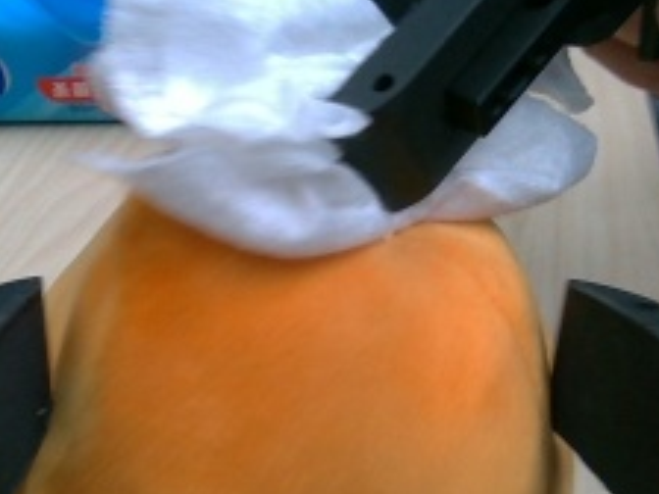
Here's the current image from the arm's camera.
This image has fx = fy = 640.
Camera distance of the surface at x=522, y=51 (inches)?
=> That's 3.6 in.
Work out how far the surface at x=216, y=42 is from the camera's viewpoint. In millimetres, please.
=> Close to 81 mm.
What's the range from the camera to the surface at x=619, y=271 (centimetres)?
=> 27.2 cm from the camera.
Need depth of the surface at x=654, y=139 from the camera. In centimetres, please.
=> The depth is 34.4 cm.
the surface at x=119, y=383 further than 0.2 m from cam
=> No.
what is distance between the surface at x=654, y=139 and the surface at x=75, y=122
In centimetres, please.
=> approx 29.2 cm
